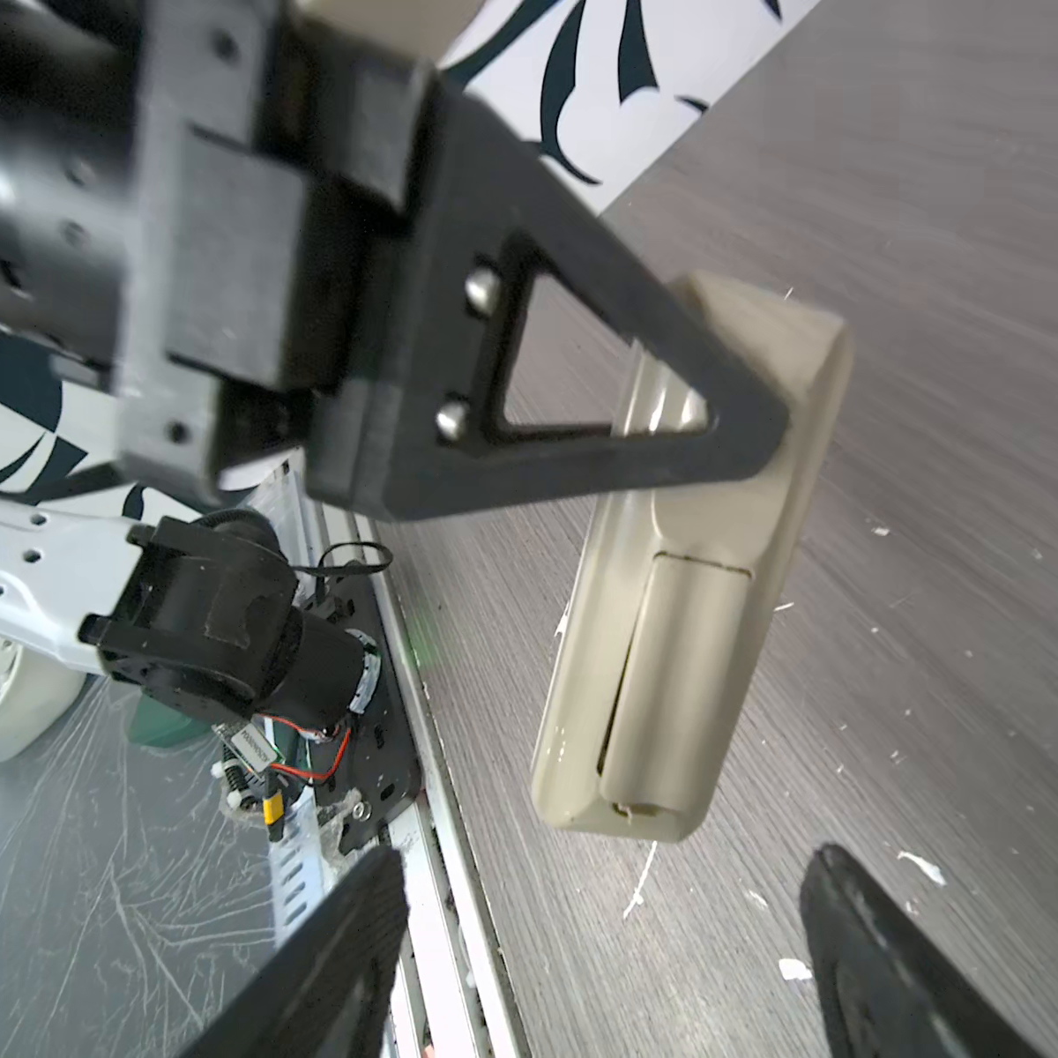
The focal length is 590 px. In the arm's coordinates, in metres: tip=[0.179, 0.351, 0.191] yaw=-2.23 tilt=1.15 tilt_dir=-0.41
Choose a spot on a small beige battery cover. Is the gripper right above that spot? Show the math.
Small beige battery cover: at (689, 553)
Spot straight below the gripper: (833, 936)
Gap right in the picture ≈ 0.017 m (as if seen from straight overhead; perspective puts the point's pixel left of the landing spot)
Gap up in the picture ≈ 0.058 m
Picture right, in the arm's axes = (cos(yaw), sin(yaw)) = (cos(-2.23), sin(-2.23)) = (-0.612, -0.790)
Picture up, in the arm's axes = (-sin(yaw), cos(yaw)) = (0.790, -0.612)
Move = gap right × picture right + gap up × picture up = 0.017 × (-0.612, -0.790) + 0.058 × (0.790, -0.612) = (0.035, -0.049) m
Target = tip + move = (0.179, 0.351) + (0.035, -0.049) = (0.214, 0.302) m
Distance to move = √(0.035² + (-0.049)²) = 0.060 m
Lined up (within 0.02 m)? 0.060 ≥ 0.02, so no
